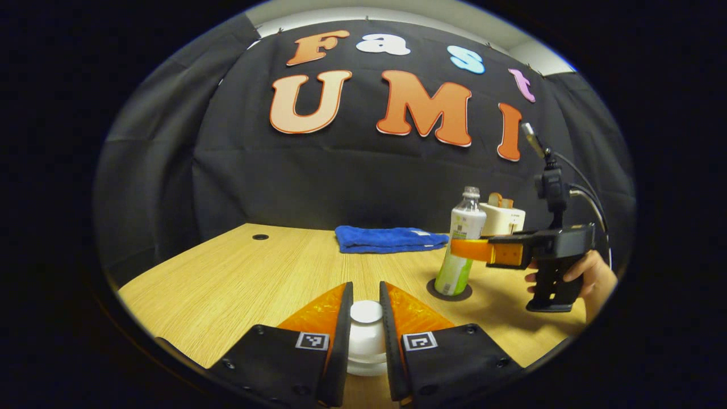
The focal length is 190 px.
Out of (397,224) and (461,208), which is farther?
(397,224)

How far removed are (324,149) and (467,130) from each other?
53.8cm

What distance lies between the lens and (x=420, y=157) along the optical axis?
592mm

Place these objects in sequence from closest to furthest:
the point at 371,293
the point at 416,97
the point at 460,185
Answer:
the point at 371,293 < the point at 416,97 < the point at 460,185

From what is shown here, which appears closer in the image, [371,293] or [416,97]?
[371,293]

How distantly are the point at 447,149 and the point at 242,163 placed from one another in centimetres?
79.8

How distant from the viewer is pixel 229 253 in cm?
37.7

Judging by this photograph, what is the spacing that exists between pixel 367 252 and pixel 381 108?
55.6 cm

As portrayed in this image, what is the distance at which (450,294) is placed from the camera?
0.936 feet

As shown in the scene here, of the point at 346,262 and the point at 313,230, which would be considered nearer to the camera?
the point at 346,262

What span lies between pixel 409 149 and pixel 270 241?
1.912ft

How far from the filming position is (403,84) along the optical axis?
51.5 centimetres

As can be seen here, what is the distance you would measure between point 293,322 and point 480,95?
90.1 cm

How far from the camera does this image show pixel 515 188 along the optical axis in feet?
1.716

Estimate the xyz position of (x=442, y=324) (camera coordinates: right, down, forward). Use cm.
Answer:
(4.5, 7.6, 7.7)

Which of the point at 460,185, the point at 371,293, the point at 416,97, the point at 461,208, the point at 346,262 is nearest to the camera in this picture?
the point at 461,208

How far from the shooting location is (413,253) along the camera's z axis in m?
0.517

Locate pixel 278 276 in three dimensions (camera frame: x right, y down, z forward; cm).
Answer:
(-18.0, 16.6, 32.5)

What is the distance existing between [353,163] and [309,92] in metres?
0.382

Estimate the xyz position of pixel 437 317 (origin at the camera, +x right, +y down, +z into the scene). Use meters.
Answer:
(0.044, 0.076, 0.084)

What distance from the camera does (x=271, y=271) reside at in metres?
0.341

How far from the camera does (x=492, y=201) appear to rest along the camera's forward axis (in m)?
0.507

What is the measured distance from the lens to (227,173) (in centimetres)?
58.4
